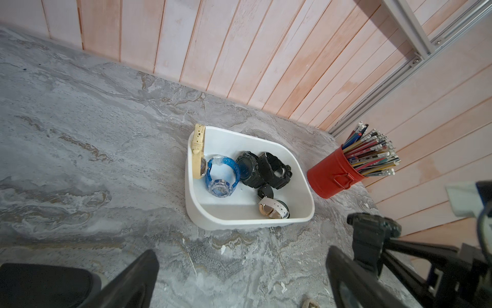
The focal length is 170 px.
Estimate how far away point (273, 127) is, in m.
0.54
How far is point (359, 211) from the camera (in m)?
0.52
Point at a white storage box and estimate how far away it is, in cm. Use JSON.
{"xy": [233, 212], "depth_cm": 30.2}
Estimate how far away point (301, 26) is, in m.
0.43
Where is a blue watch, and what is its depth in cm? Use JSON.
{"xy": [219, 187], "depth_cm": 28.4}
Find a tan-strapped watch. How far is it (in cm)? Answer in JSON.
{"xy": [198, 163], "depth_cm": 26.3}
